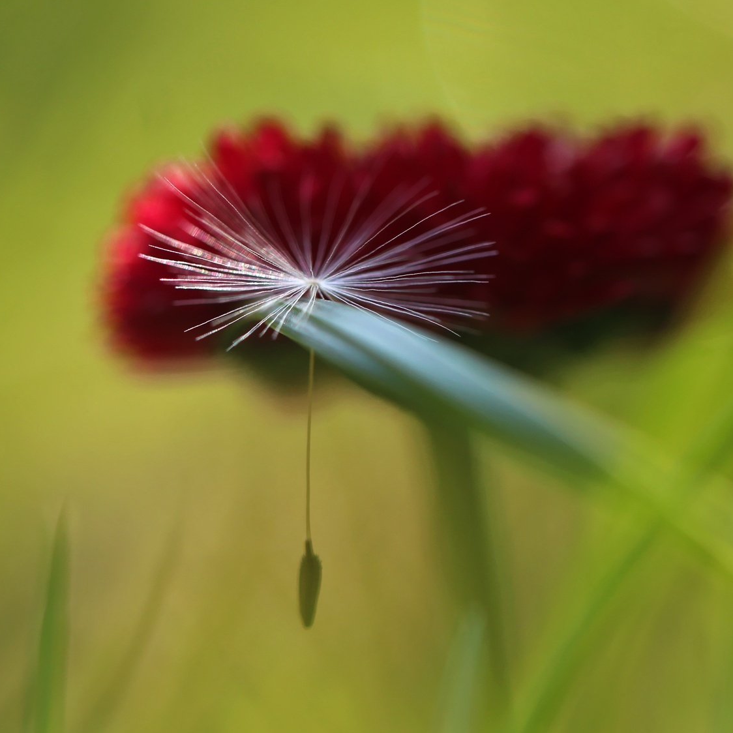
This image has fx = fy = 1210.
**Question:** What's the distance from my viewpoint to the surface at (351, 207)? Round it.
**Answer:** 5 centimeters

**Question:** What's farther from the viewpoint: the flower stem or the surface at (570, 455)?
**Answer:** The flower stem

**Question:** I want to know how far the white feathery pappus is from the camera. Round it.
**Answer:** 5 centimeters

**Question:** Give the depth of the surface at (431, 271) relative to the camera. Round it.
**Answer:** 4 centimeters

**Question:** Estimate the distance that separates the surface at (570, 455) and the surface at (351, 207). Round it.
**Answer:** 2 centimeters

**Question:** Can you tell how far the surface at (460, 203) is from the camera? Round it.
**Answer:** 4 centimeters

